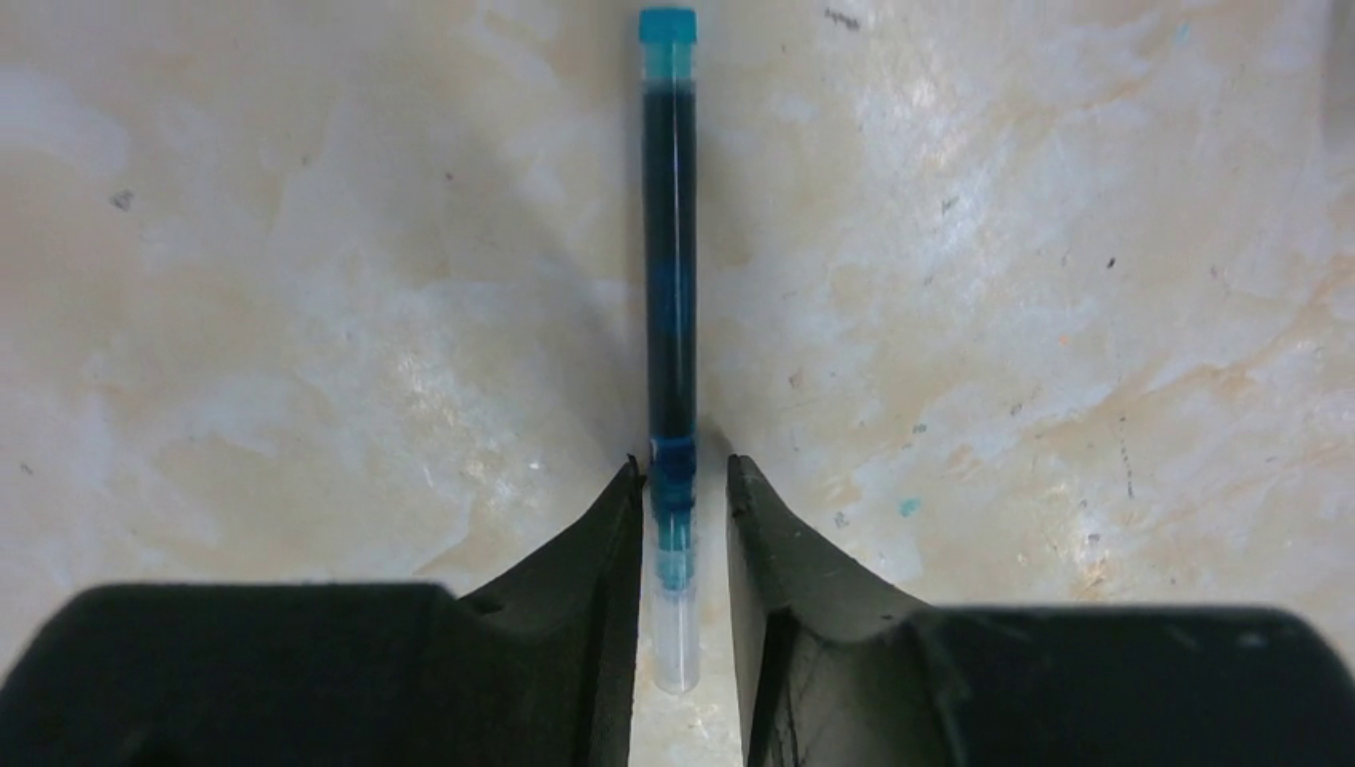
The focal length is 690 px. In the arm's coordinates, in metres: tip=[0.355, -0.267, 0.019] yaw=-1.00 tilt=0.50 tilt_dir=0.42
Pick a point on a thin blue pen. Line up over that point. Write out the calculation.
Thin blue pen: pixel (660, 71)
Going straight down, the gripper lands at: (689, 473)
Offset right in the image ≈ -0.006 m
Offset up in the image ≈ 0.078 m
Image right, in the arm's axes = (cos(yaw), sin(yaw)) = (cos(-1.00), sin(-1.00)) = (0.540, -0.841)
Image up, in the arm's axes = (-sin(yaw), cos(yaw)) = (0.841, 0.540)
Move = offset right × image right + offset up × image up = -0.006 × (0.540, -0.841) + 0.078 × (0.841, 0.540) = (0.062, 0.047) m
Target = tip + move = (0.355, -0.267) + (0.062, 0.047) = (0.417, -0.220) m
Length of the move = √(0.062² + 0.047²) = 0.078 m
Lined up to begin with (within 0.02 m)? 0.078 ≥ 0.02, so no
